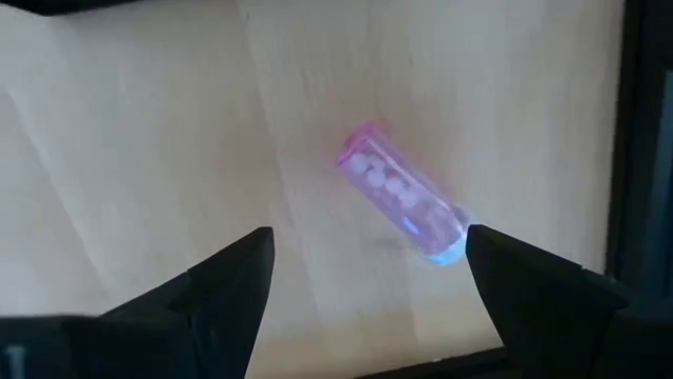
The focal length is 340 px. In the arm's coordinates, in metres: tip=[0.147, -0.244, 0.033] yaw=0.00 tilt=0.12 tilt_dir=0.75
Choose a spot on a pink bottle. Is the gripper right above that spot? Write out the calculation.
Pink bottle: at (405, 200)
Where the gripper would land: (351, 201)
Gap right in the picture ≈ 0.025 m
Gap up in the picture ≈ 0.000 m
Picture right, in the arm's axes = (cos(yaw), sin(yaw)) = (cos(0.00), sin(0.00)) = (1.000, 0.000)
Picture up, in the arm's axes = (-sin(yaw), cos(yaw)) = (0.000, 1.000)
Move = gap right · picture right + gap up · picture up = 0.025 · (1.000, 0.000) + 0.000 · (0.000, 1.000) = (0.025, 0.000) m
New position = tip + move = (0.147, -0.244) + (0.025, 0.000) = (0.172, -0.244) m
Distance to move = √(0.025² + 0.000²) = 0.025 m
Lined up (within 0.02 m)? 0.025 ≥ 0.02, so no
